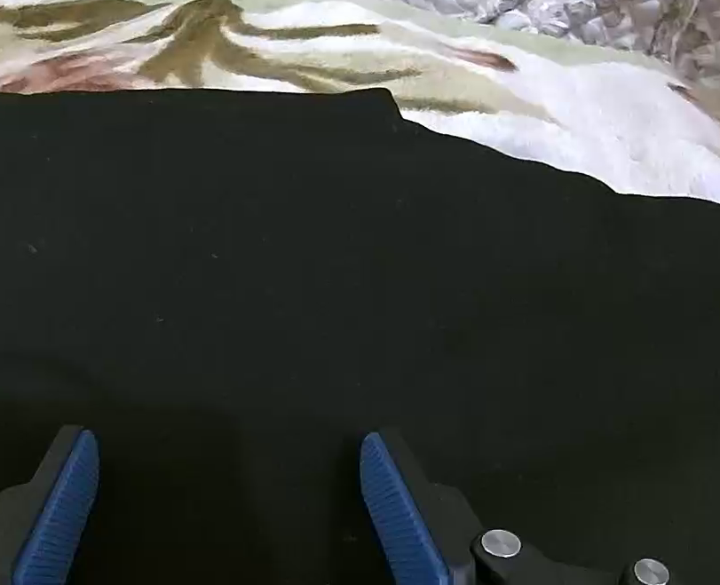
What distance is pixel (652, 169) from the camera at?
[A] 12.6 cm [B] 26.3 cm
B
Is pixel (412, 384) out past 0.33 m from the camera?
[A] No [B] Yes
A
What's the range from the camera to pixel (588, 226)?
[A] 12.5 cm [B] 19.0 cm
B
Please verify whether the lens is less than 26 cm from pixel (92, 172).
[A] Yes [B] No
A
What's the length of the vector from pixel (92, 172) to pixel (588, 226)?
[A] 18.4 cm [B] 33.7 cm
A
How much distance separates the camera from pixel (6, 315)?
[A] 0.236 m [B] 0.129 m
B
